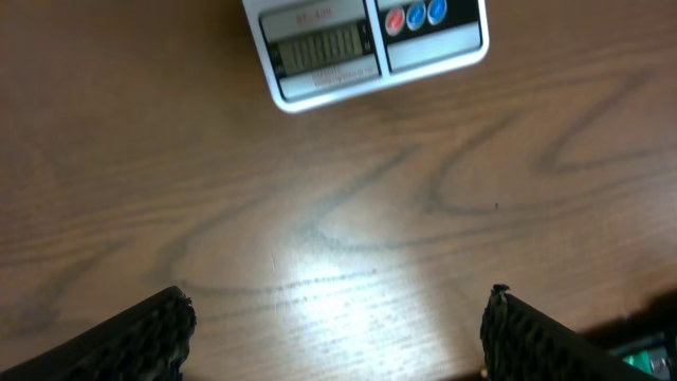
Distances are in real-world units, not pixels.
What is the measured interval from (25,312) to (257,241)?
170mm

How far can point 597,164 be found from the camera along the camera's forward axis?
270mm

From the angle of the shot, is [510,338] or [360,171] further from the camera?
[360,171]

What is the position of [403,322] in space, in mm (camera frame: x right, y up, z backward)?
(50, -104, -273)

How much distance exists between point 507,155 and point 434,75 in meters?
0.083

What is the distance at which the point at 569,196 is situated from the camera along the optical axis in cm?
27.1

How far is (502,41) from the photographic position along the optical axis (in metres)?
0.247

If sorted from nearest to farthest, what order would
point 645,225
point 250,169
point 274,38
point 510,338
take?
point 510,338
point 274,38
point 250,169
point 645,225

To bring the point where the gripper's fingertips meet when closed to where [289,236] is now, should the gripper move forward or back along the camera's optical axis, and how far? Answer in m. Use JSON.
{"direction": "forward", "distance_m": 0.157}

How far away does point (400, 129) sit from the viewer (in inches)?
9.81

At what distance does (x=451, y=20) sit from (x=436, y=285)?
19.2 centimetres

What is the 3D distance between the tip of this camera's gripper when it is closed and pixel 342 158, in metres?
0.163

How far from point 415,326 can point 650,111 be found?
0.251m

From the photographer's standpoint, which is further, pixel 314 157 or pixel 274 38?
pixel 314 157

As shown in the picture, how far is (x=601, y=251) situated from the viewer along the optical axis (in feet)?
0.925

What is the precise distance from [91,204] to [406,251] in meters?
0.227

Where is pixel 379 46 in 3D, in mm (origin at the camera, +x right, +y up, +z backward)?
(25, 94, -222)

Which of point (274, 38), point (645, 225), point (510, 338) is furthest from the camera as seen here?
point (645, 225)

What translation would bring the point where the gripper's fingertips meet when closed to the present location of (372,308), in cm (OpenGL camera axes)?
(2.6, -5.8, -17.3)

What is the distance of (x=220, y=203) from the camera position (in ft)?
0.799

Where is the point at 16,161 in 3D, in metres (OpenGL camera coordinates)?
(-0.215, 0.020, -0.225)

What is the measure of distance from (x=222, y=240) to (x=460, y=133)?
0.626ft

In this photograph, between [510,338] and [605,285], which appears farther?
[605,285]

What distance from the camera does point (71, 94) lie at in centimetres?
22.3

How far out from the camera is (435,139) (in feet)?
0.830

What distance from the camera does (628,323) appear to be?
11.64 inches

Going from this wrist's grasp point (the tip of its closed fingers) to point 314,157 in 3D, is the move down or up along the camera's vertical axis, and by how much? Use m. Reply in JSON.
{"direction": "up", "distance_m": 0.058}
